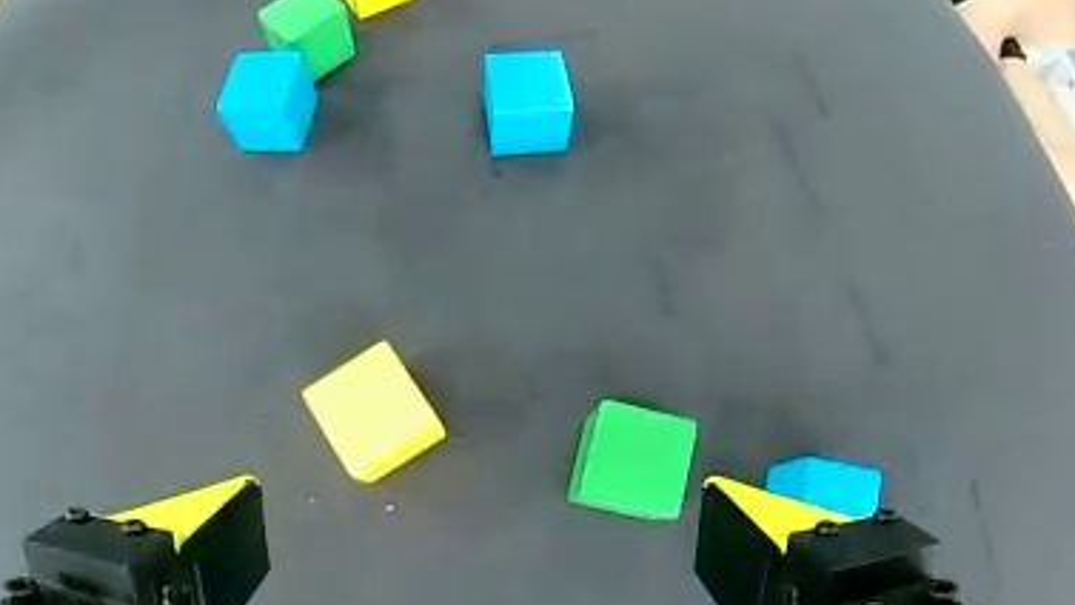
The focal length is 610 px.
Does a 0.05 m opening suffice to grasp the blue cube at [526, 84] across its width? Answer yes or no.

yes

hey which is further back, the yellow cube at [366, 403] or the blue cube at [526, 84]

The blue cube is further away.

